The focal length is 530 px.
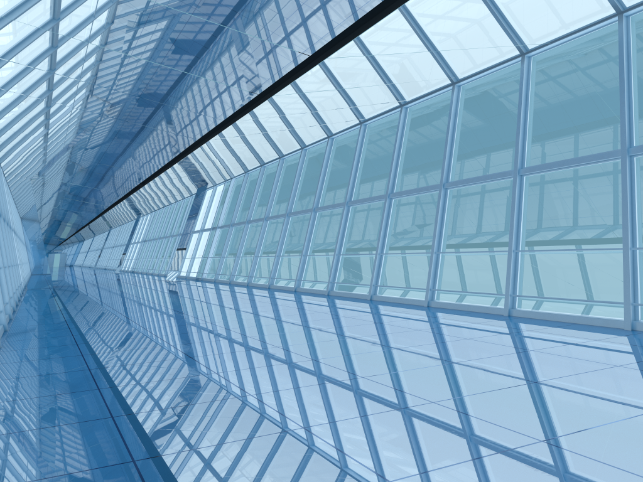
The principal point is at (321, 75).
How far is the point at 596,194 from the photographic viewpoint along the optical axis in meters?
53.5

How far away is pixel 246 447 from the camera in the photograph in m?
3.02

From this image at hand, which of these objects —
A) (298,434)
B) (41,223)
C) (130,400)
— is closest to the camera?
(298,434)

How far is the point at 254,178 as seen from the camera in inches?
1615

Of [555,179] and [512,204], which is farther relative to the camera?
[555,179]

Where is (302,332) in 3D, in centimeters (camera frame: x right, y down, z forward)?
(-25, 350, 724)

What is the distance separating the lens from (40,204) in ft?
101

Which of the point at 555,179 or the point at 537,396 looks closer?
the point at 537,396

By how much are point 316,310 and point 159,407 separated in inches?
252

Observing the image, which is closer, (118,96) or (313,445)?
(313,445)

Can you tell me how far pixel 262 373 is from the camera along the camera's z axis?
15.9 feet

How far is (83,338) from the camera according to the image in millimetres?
7383

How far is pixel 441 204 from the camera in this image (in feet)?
35.0

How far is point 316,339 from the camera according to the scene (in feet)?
21.8

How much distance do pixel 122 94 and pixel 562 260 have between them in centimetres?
5112

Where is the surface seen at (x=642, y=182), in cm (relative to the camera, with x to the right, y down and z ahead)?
(3294, 1106, 5464)

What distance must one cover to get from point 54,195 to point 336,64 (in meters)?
23.4

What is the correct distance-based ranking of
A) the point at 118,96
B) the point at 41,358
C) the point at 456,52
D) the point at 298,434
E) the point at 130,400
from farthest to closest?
the point at 118,96, the point at 456,52, the point at 41,358, the point at 130,400, the point at 298,434

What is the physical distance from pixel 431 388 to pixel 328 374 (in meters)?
1.02

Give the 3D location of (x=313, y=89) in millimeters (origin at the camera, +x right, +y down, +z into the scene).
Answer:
(-146, 241, 9144)

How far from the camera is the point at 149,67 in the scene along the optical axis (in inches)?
332

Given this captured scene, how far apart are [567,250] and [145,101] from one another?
7.62 m

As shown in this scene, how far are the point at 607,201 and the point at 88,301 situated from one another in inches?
2099
